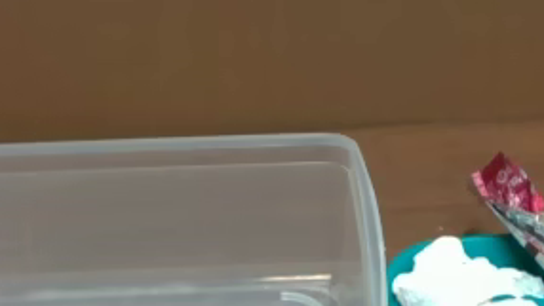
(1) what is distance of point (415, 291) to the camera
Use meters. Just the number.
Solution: 0.333
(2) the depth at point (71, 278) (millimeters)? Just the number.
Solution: 398
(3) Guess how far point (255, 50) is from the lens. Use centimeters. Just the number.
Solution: 59.8
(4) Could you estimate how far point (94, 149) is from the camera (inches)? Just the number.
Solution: 14.2
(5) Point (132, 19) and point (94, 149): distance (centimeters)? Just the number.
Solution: 26.0
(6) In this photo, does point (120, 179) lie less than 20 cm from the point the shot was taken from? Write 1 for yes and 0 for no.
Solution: 0
